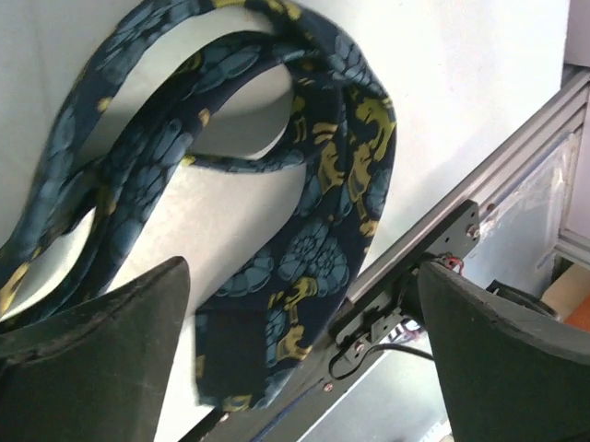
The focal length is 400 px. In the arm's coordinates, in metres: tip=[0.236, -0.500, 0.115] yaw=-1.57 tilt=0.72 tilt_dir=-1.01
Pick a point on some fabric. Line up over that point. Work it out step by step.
Fabric: at (263, 318)
Going straight down, the gripper lands at: (196, 182)
Gap right in the image ≈ 0.016 m
Gap up in the image ≈ -0.084 m
Image right, in the arm's axes = (cos(yaw), sin(yaw)) = (cos(-1.57), sin(-1.57)) = (0.001, -1.000)
Image up, in the arm's axes = (-sin(yaw), cos(yaw)) = (1.000, 0.001)
Move = gap right × image right + gap up × image up = 0.016 × (0.001, -1.000) + (-0.084) × (1.000, 0.001) = (-0.084, -0.016) m
Target = tip + move = (0.236, -0.500) + (-0.084, -0.016) = (0.152, -0.516) m
Length of the move = √((-0.084)² + (-0.016)²) = 0.086 m
Lined up before the move (within 0.02 m)? 0.086 ≥ 0.02, so no
